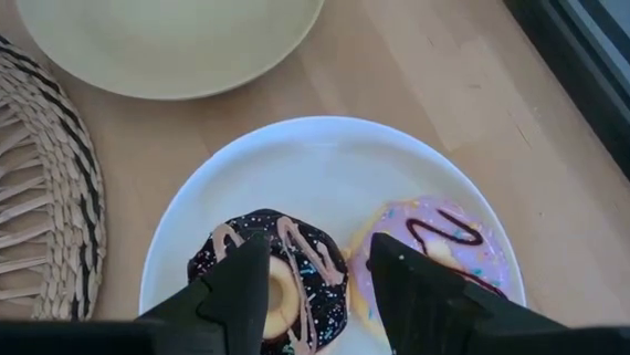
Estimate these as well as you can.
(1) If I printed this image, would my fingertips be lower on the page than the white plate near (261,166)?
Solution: Yes
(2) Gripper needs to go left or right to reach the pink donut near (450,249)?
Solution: Right
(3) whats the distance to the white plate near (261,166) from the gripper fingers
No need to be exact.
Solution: 110 millimeters
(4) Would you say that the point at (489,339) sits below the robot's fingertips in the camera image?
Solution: Yes
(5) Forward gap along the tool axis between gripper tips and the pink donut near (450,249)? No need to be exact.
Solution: 65 millimeters
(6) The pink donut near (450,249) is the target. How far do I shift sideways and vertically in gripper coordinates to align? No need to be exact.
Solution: Right 75 millimeters, down 33 millimeters
